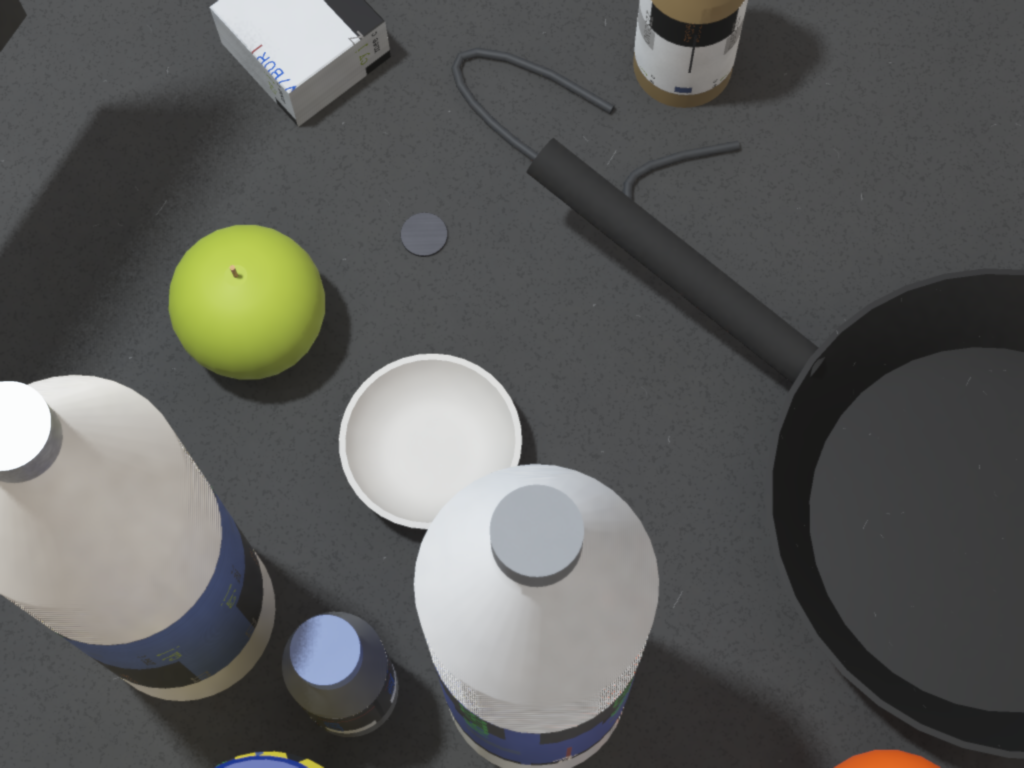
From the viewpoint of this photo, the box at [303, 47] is 91.3 cm away.
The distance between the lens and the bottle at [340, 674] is 73.7 cm.
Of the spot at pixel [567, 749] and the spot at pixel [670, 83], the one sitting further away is the spot at pixel [670, 83].
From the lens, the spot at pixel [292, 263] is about 85.0 cm away.
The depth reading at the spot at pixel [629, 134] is 93.9 cm.
